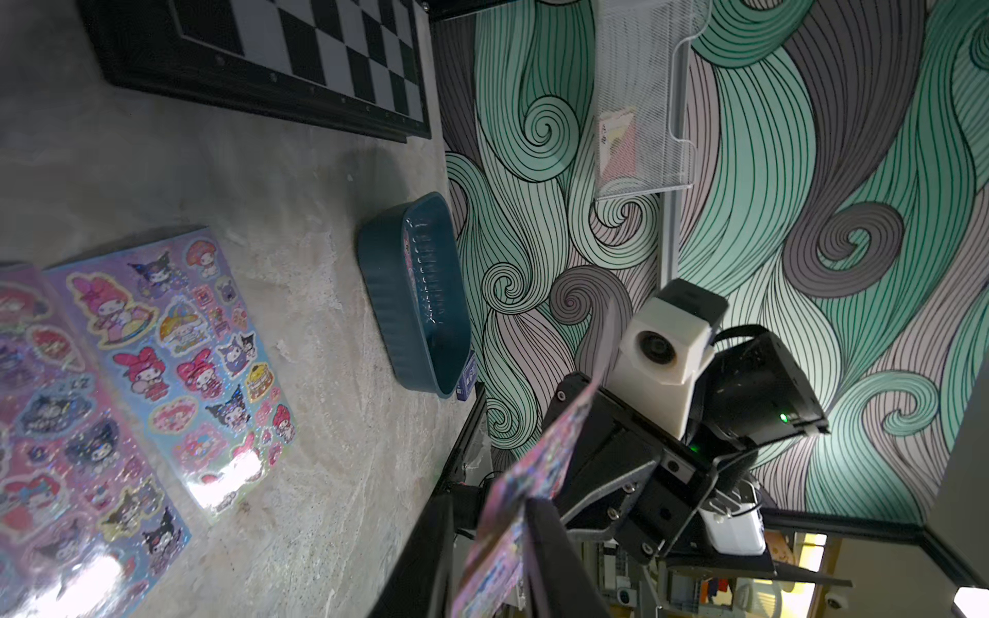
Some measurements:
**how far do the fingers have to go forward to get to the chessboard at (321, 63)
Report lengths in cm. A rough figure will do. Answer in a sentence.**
Only counting the approach direction, the chessboard is forward of the fingertip plane by 28 centimetres.

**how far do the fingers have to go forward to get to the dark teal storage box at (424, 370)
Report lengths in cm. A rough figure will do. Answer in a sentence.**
Only counting the approach direction, the dark teal storage box is forward of the fingertip plane by 29 centimetres.

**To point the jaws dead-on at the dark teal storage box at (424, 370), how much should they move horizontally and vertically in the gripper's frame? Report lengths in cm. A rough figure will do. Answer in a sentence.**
The gripper should go 8 centimetres to the left and 16 centimetres down.

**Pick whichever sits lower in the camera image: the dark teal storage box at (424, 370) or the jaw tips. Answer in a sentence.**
In the camera image, the jaw tips appear lower than the dark teal storage box at (424, 370).

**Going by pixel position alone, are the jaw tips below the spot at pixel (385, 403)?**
Yes.

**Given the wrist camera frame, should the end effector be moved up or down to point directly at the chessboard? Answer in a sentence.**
To be aimed dead at the chessboard, I should move in my camera view up.

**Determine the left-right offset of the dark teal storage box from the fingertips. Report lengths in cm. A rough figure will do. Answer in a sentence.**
The left/right displacement of the dark teal storage box relative to the tool tip is 8 centimetres to the left.

